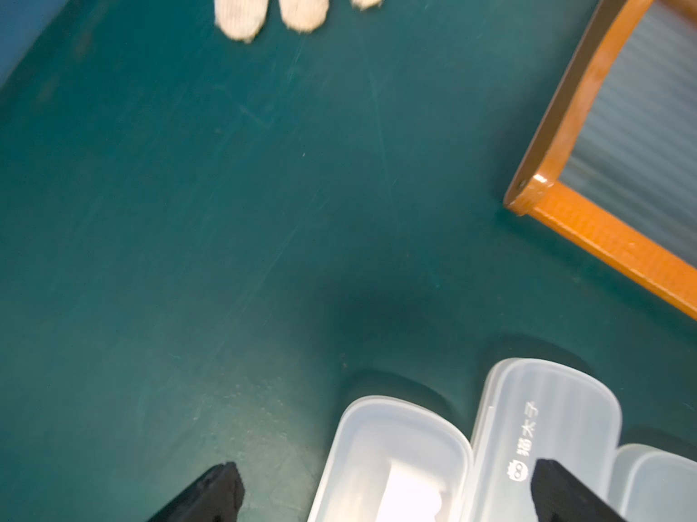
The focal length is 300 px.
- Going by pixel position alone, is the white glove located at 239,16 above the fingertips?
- Yes.
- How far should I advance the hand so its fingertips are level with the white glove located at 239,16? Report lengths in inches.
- 6.7 inches.
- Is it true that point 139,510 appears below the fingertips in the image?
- Yes.
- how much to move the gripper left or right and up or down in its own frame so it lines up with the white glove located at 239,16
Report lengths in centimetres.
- Left 8.8 centimetres and up 14.5 centimetres.
